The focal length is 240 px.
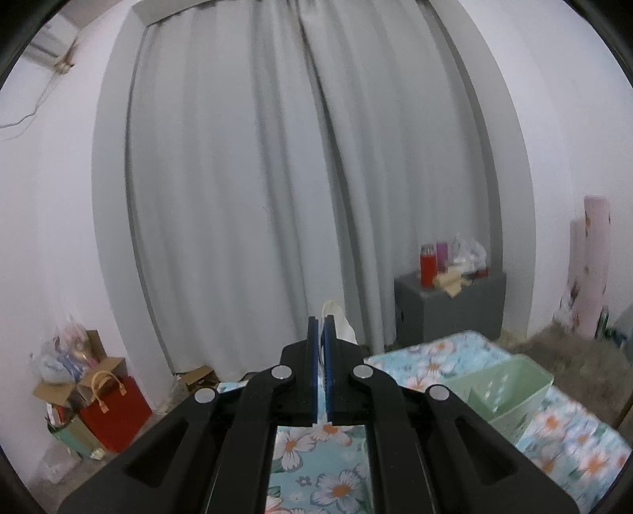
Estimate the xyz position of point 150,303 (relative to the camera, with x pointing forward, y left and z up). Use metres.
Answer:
(1.089, 0.898, -0.200)

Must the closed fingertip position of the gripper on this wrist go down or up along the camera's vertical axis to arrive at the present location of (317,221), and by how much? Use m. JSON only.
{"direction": "up", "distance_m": 0.218}

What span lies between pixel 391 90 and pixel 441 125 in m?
0.326

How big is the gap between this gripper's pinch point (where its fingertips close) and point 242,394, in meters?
0.068

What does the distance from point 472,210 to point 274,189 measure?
1062 mm

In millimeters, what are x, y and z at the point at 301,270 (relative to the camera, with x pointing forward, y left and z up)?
(1061, 67, -18)

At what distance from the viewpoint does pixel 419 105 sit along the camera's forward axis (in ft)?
3.271

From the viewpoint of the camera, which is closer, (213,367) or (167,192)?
(167,192)

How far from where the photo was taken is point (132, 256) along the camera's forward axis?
38.67 inches

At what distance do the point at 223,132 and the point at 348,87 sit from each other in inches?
24.14

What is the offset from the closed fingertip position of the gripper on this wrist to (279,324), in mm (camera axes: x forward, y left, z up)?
(976, 173, -237)

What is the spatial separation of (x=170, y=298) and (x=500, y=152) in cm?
193.7

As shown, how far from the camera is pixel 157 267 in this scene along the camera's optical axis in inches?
41.15

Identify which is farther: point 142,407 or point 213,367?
point 213,367

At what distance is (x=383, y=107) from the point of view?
3.219 feet

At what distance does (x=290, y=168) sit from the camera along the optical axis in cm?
93.7

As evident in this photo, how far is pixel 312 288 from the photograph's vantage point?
1038mm

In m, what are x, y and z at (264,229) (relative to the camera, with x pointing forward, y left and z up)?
(1.022, 0.222, 0.157)

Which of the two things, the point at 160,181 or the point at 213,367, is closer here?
the point at 160,181

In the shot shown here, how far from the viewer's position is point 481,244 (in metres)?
1.186

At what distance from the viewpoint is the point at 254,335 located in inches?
44.12

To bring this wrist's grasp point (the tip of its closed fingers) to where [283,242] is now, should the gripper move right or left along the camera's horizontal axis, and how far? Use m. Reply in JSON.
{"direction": "left", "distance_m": 0.144}

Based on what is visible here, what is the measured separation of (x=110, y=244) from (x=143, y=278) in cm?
28.8

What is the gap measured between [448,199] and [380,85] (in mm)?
688

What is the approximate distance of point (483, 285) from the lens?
2.944 feet
